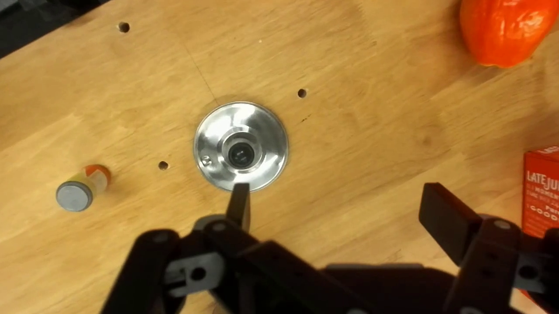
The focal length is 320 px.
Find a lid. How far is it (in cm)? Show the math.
Position in the image: (271, 144)
Opposite edges: (193, 146), (288, 146)
Apparent size = 288 - 193 = 95 px
Physical size ≈ 9.4 cm
Distance = focal length × physical size / apparent size = 320 × 9.4 / 95 = 31.7 cm
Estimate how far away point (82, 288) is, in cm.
34.7
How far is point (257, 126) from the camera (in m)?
0.313
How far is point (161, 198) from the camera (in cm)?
33.1
